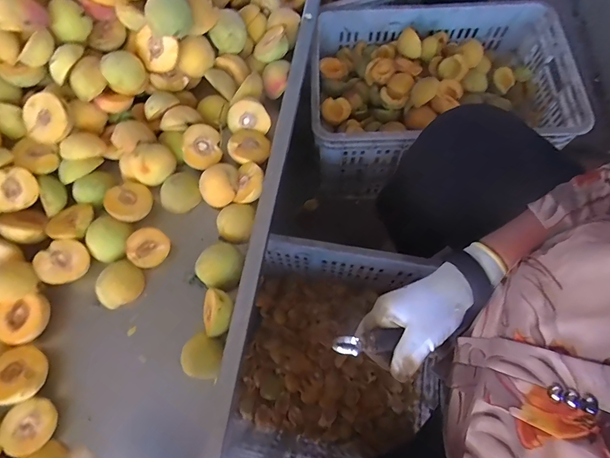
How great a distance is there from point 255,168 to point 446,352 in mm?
343

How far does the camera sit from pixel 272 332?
2.714 feet

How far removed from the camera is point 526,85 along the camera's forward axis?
0.815m

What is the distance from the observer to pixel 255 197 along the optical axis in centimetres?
50.2

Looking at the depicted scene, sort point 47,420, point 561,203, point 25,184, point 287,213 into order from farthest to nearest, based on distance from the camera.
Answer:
1. point 287,213
2. point 25,184
3. point 47,420
4. point 561,203

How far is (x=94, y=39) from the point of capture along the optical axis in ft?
1.757

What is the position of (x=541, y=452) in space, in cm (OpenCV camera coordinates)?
(15.8, 14.9, 25.0)

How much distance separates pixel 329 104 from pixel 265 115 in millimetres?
288

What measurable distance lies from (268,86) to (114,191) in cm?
27.7

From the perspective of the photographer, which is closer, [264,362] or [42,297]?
[42,297]

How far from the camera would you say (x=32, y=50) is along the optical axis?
18.63 inches

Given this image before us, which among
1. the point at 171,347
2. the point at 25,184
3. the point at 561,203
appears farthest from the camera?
the point at 171,347

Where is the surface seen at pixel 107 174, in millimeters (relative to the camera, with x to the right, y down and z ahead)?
(-292, -80, 534)

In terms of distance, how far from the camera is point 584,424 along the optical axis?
0.758 feet

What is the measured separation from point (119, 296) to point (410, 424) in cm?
62.2

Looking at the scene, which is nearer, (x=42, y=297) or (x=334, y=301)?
(x=42, y=297)

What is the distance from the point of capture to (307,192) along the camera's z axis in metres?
0.932

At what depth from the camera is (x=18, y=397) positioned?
412 millimetres

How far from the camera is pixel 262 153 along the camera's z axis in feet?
1.760

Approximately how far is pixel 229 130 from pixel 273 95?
9.2 centimetres

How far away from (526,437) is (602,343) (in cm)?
9.0

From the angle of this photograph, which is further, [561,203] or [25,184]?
[25,184]

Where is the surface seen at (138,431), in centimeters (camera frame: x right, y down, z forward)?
(-23.6, 28.5, 51.5)
